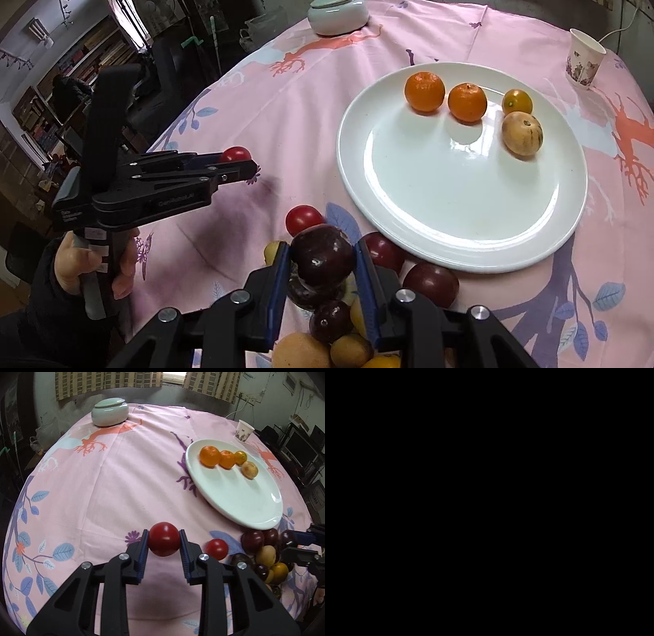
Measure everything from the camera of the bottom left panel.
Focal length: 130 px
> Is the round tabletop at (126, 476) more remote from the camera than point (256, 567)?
yes
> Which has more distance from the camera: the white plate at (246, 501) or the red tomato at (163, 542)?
white plate
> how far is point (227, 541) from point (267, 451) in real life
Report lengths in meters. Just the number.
0.521
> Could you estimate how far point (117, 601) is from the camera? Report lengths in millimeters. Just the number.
44
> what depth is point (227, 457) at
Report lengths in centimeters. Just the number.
24.6
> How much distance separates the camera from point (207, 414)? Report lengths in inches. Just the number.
20.0
